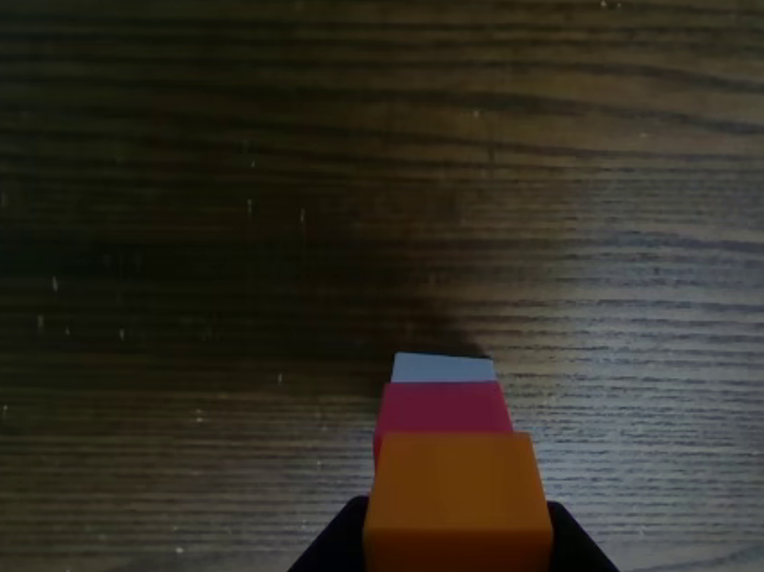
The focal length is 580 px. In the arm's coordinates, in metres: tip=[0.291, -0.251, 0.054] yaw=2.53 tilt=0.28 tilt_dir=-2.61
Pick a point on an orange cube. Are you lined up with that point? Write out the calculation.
Orange cube: pixel (456, 499)
Where the gripper would land: (449, 535)
Error right in the picture: about 0.000 m
Error up in the picture: about 0.014 m
Picture right, in the arm's axes = (cos(yaw), sin(yaw)) = (cos(2.53), sin(2.53)) = (-0.819, 0.574)
Picture up, in the arm's axes = (-sin(yaw), cos(yaw)) = (-0.574, -0.819)
Move = error right * picture right + error up * picture up = 0.000 * (-0.819, 0.574) + 0.014 * (-0.574, -0.819) = (-0.008, -0.011) m
Goal = tip + move = (0.291, -0.251) + (-0.008, -0.011) = (0.283, -0.262) m
Distance to move = sqrt((-0.008)^2 + (-0.011)^2) = 0.014 m
Lined up (within 0.02 m)? 0.014 < 0.02, so yes
